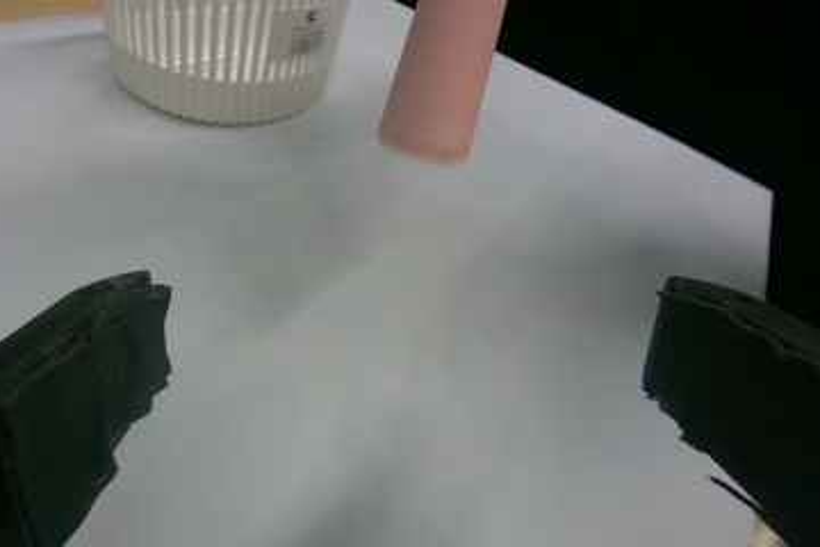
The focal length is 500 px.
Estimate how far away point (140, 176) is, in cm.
25.8
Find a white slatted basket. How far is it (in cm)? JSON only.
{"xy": [226, 58], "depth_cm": 27.3}
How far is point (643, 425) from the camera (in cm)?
22.3
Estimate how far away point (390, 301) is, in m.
0.237
